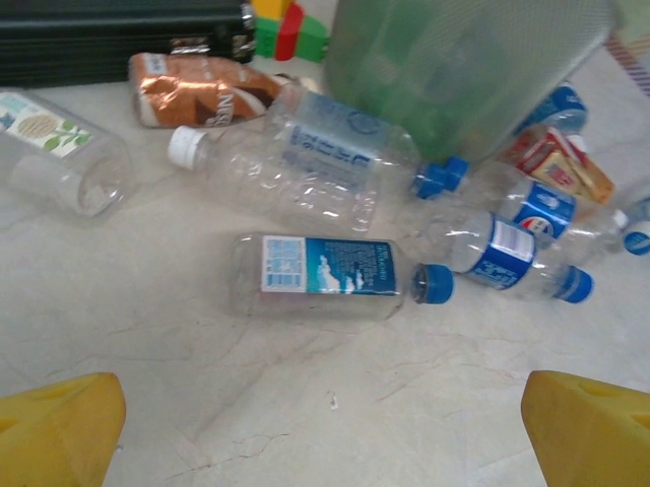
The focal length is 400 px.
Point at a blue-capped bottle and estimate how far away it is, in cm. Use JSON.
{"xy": [287, 276], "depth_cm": 25.5}
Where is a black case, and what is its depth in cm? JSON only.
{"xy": [57, 43], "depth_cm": 31.4}
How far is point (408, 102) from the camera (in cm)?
33.1
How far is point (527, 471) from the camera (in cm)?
28.2
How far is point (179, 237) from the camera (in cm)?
30.8
